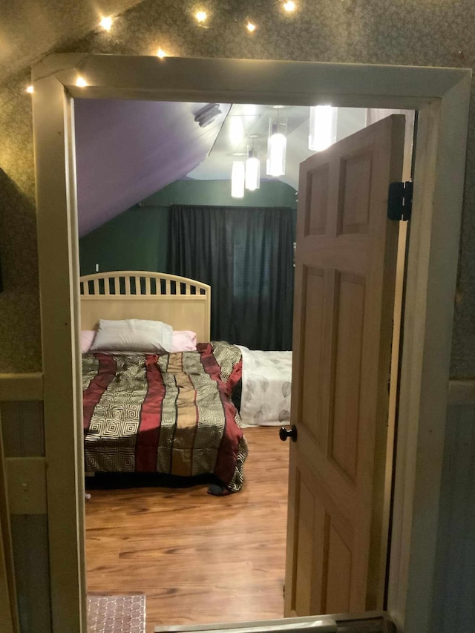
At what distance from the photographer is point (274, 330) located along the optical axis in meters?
5.87

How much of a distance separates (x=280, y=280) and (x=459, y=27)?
4.70 metres

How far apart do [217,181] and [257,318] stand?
1660 mm

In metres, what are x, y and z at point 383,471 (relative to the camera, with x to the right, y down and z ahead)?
(0.41, 0.43, 1.38)

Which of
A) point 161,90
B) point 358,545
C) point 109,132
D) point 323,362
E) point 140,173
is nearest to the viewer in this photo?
point 161,90

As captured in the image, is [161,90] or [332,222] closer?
[161,90]

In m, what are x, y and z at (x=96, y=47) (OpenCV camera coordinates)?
(-0.31, -0.60, 1.09)

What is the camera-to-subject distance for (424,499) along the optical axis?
1281mm

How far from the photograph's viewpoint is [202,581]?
250 centimetres

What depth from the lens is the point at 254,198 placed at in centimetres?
577

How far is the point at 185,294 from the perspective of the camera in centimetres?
539

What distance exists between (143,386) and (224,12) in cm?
315

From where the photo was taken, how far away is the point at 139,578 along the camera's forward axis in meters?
2.50

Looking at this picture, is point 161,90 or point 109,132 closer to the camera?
point 161,90

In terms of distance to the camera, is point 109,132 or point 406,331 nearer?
point 406,331

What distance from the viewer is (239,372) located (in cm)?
445

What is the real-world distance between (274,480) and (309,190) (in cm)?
230

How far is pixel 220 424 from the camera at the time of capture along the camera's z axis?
10.8 feet

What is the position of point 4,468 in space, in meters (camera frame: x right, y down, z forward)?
(-0.57, 0.37, 1.20)

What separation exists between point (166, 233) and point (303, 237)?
3937 mm

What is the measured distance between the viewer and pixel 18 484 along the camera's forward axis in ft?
3.96

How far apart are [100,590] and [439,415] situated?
1980 mm

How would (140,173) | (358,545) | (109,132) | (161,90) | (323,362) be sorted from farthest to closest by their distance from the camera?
(140,173) → (109,132) → (323,362) → (358,545) → (161,90)
